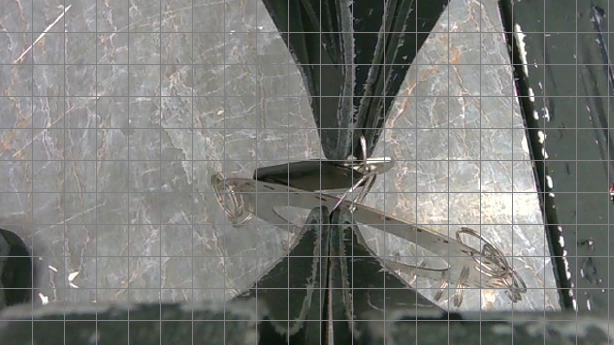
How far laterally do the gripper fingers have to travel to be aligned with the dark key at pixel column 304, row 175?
Just about 0.9 centimetres to the left.
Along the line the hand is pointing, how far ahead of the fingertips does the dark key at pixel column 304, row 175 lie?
Approximately 2.0 centimetres.
